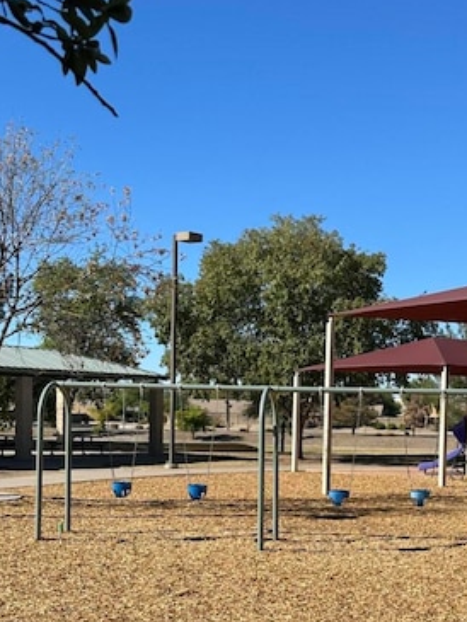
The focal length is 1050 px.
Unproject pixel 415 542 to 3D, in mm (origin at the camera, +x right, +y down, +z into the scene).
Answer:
(2360, 3002, 13297)

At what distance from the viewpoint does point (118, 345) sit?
3138 cm

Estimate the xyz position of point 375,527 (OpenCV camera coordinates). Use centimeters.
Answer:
(210, 319, 1518)

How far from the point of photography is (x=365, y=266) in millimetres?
39651

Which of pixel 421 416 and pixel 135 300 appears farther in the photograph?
pixel 421 416

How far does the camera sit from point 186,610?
8.41 m

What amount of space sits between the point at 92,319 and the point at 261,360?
52.4 feet

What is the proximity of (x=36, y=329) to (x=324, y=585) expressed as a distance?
10171mm

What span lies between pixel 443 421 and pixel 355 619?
50.1 ft

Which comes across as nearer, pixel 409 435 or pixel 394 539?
pixel 394 539

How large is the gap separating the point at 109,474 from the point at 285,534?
42.9 ft

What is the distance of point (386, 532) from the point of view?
14.5 metres

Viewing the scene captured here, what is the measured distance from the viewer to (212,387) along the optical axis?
1351cm

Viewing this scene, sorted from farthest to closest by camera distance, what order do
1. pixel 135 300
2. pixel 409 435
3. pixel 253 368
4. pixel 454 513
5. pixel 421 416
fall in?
1. pixel 421 416
2. pixel 409 435
3. pixel 253 368
4. pixel 135 300
5. pixel 454 513

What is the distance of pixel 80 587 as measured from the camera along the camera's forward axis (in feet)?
31.2

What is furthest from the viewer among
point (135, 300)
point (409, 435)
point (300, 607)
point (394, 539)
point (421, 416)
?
point (421, 416)

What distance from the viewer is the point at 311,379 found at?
1511 inches

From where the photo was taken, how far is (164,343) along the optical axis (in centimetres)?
4206

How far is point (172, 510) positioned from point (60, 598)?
27.9 feet

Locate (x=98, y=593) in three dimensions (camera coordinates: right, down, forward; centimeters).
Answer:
(-121, 251, 917)

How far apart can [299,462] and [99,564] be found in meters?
21.5

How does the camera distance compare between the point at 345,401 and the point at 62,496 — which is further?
the point at 345,401

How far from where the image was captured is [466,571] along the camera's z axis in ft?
35.3
